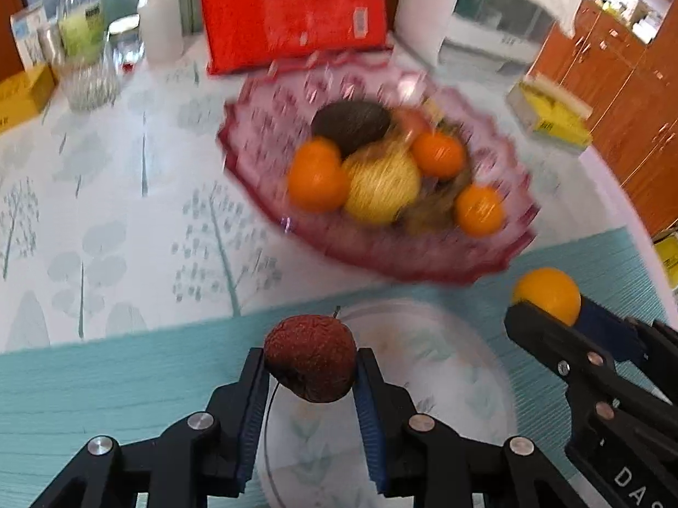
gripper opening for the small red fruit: 30 mm.
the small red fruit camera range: 105 mm.
